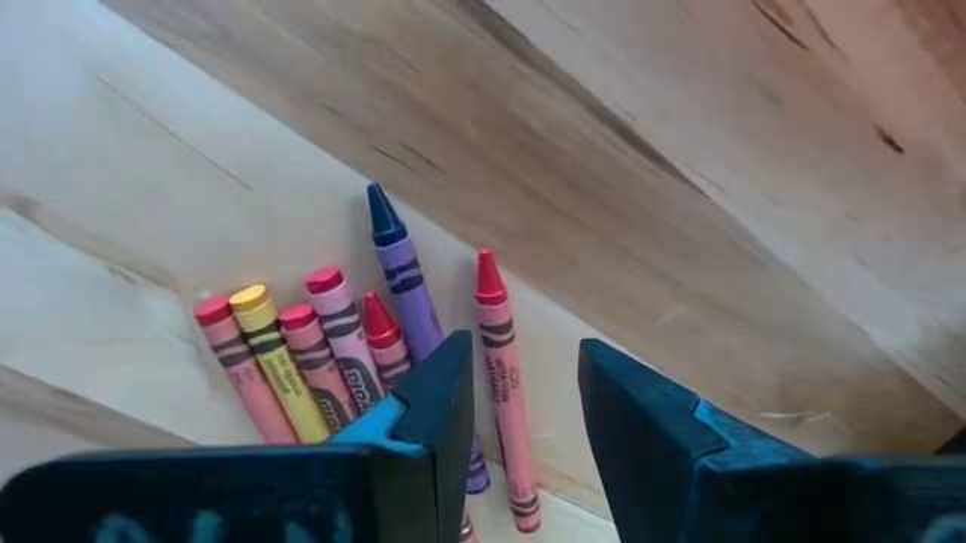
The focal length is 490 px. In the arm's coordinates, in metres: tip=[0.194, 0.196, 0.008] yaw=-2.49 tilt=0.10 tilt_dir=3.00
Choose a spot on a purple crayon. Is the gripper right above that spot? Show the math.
Purple crayon: at (390, 236)
Going straight down, the gripper lands at: (527, 313)
Gap right in the image ≈ -0.032 m
Gap up in the image ≈ 0.024 m
Image right, in the arm's axes = (cos(yaw), sin(yaw)) = (cos(-2.49), sin(-2.49)) = (-0.795, -0.606)
Image up, in the arm's axes = (-sin(yaw), cos(yaw)) = (0.606, -0.795)
Move = gap right × image right + gap up × image up = -0.032 × (-0.795, -0.606) + 0.024 × (0.606, -0.795) = (0.040, 0.000) m
New position = tip + move = (0.194, 0.196) + (0.040, 0.000) = (0.234, 0.196) m
Distance to move = √(0.040² + 0.000²) = 0.040 m
Lined up (within 0.02 m)? 0.040 ≥ 0.02, so no
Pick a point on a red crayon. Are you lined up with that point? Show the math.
Red crayon: at (494, 315)
Going straight down, the gripper lands at: (527, 313)
Gap right in the image ≈ -0.009 m
Gap up in the image ≈ 0.003 m
Image right, in the arm's axes = (cos(yaw), sin(yaw)) = (cos(-2.49), sin(-2.49)) = (-0.795, -0.606)
Image up, in the arm's axes = (-sin(yaw), cos(yaw)) = (0.606, -0.795)
Move = gap right × image right + gap up × image up = -0.009 × (-0.795, -0.606) + 0.003 × (0.606, -0.795) = (0.009, 0.003) m
New position = tip + move = (0.194, 0.196) + (0.009, 0.003) = (0.203, 0.199) m
Distance to move = √(0.009² + 0.003²) = 0.009 m
Lined up (within 0.02 m)? 0.009 < 0.02, so yes
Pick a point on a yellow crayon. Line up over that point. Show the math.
Yellow crayon: at (252, 308)
Going straight down, the gripper lands at: (527, 313)
Gap right in the image ≈ -0.064 m
Gap up in the image ≈ 0.009 m
Image right, in the arm's axes = (cos(yaw), sin(yaw)) = (cos(-2.49), sin(-2.49)) = (-0.795, -0.606)
Image up, in the arm's axes = (-sin(yaw), cos(yaw)) = (0.606, -0.795)
Move = gap right × image right + gap up × image up = -0.064 × (-0.795, -0.606) + 0.009 × (0.606, -0.795) = (0.056, 0.032) m
New position = tip + move = (0.194, 0.196) + (0.056, 0.032) = (0.250, 0.228) m
Distance to move = √(0.056² + 0.032²) = 0.064 m
Lined up before moving (within 0.02 m)? 0.064 ≥ 0.02, so no
